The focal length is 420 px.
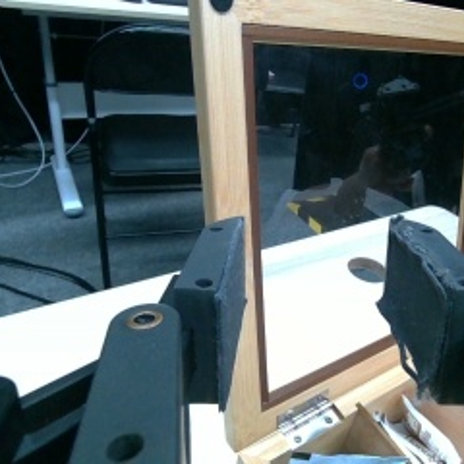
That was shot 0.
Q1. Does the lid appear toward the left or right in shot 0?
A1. right

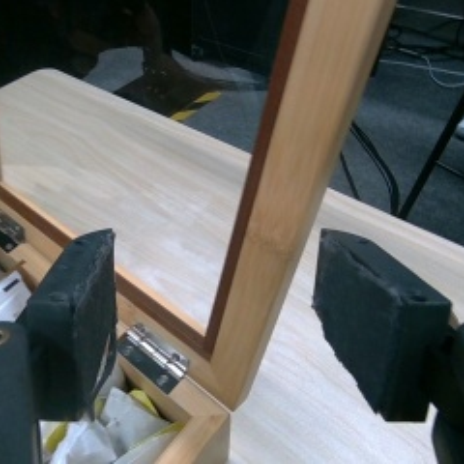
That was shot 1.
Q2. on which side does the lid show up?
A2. left

